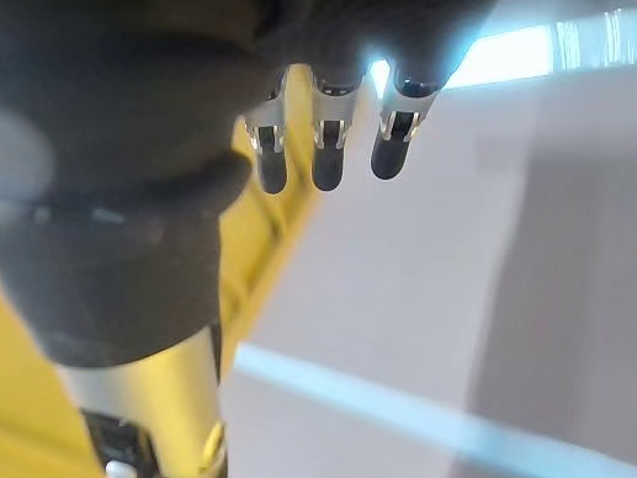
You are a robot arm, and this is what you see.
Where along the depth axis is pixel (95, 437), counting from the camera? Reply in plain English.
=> The distance from the camera to pixel (95, 437) is 104mm.
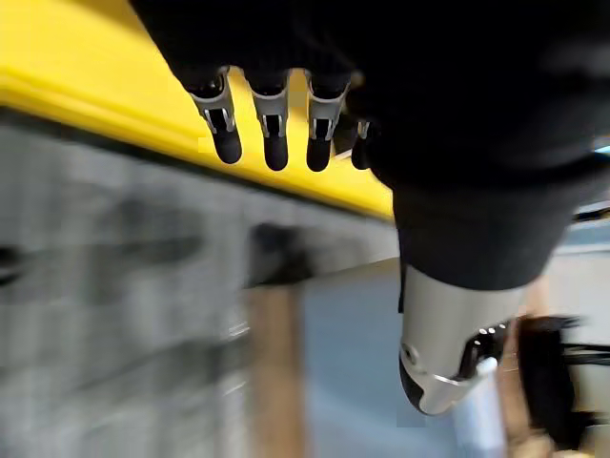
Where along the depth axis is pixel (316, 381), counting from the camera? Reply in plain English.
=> The distance from the camera to pixel (316, 381) is 510mm.
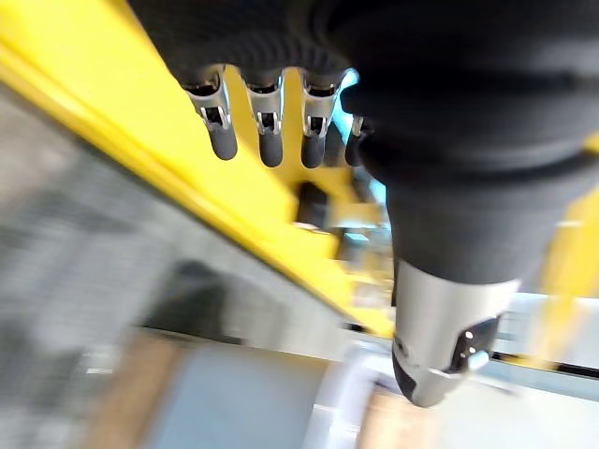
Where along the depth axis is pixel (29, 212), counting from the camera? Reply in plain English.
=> The distance from the camera to pixel (29, 212) is 371mm.
